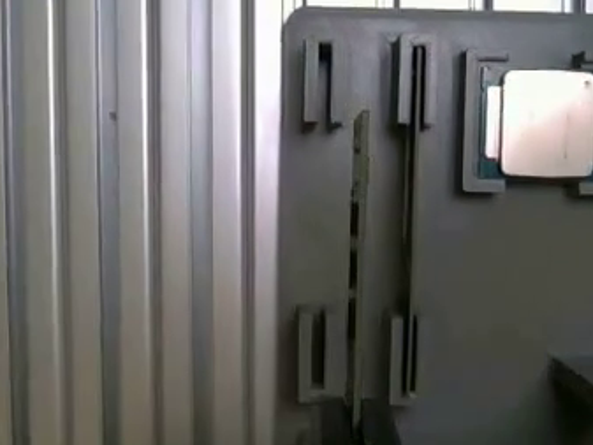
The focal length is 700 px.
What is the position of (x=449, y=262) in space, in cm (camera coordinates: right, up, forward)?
(6.4, -1.7, 28.9)

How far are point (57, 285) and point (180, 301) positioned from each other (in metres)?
0.05

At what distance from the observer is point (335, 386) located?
28.8 centimetres

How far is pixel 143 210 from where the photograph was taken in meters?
0.29

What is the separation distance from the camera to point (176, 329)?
0.976ft

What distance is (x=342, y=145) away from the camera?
0.29 m

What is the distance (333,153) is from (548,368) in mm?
128

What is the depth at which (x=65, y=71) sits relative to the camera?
0.961 ft

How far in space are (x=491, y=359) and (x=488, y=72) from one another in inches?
4.66

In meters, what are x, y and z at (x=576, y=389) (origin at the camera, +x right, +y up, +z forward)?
(0.109, -0.065, 0.270)

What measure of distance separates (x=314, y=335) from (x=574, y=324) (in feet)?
0.36

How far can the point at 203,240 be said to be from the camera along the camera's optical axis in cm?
29.6

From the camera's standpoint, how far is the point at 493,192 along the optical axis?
0.28 m

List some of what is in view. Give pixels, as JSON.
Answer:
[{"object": "thin green edge-on ram stick", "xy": [359, 238]}]

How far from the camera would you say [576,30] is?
285 millimetres
